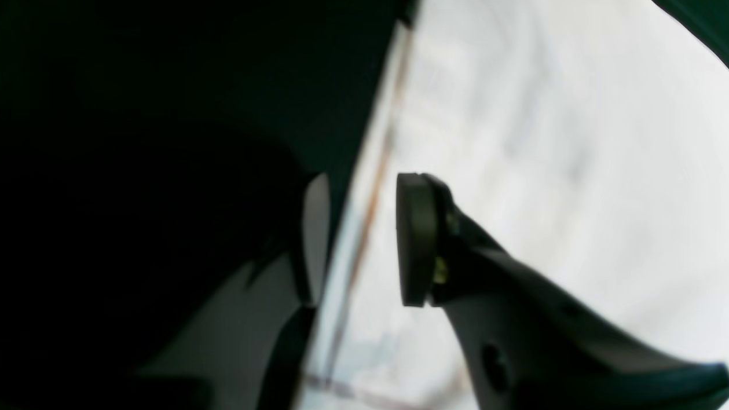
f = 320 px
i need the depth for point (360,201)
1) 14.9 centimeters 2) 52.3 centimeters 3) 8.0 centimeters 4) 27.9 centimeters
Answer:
1)
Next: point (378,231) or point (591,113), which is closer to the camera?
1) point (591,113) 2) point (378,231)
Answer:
2)
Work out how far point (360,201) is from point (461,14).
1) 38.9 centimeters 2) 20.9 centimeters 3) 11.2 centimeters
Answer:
3)
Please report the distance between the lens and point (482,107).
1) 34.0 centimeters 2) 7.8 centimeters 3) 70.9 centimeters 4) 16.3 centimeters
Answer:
4)
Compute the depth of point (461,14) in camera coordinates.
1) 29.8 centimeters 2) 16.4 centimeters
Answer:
2)
